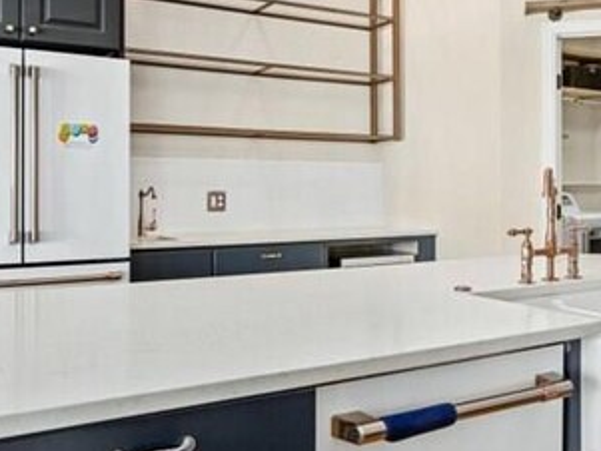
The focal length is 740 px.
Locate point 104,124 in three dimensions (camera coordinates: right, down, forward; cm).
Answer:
(-88, -45, 335)

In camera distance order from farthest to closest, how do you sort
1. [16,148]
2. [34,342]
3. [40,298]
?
[16,148], [40,298], [34,342]

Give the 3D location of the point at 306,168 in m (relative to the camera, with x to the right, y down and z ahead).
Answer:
(0.04, -0.36, 4.67)

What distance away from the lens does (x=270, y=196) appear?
454cm

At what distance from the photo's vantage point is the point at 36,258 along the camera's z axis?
3192 mm

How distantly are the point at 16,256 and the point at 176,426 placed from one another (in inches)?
91.4

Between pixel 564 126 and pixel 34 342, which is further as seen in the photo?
pixel 564 126

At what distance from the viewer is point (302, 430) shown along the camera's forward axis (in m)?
1.17

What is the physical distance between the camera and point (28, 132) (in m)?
3.14

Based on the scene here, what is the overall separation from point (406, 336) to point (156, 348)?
454mm

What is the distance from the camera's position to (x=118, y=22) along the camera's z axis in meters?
3.41

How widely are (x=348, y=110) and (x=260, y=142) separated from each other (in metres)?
0.68

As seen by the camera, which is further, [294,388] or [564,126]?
[564,126]

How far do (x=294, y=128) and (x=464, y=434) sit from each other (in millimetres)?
3423

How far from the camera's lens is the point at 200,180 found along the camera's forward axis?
4.31 metres

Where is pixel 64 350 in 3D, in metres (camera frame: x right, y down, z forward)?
(-0.41, 0.22, 1.31)

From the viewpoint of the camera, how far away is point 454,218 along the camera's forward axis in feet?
14.3

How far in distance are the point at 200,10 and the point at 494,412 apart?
11.4ft

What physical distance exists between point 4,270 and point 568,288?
225 centimetres

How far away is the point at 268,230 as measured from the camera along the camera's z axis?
4372 mm

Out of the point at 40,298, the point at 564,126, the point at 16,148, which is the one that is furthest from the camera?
the point at 564,126

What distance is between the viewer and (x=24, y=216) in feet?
10.4

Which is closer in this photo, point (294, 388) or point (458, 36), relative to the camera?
point (294, 388)
